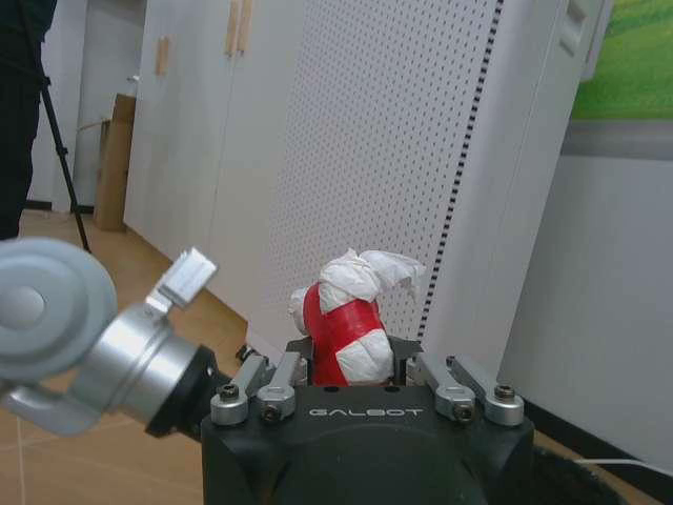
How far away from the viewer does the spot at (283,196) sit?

98.8 cm

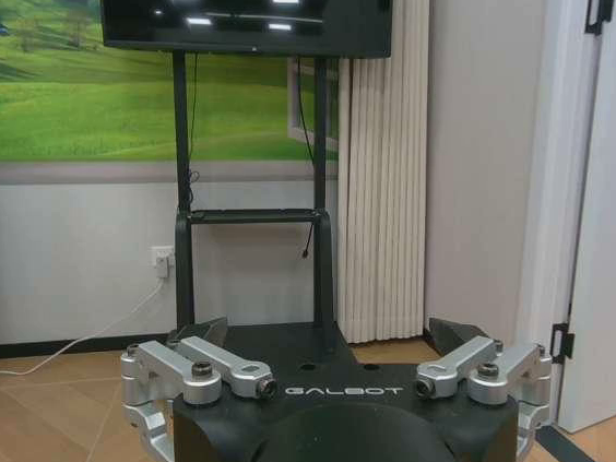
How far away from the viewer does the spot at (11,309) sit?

166.1 cm

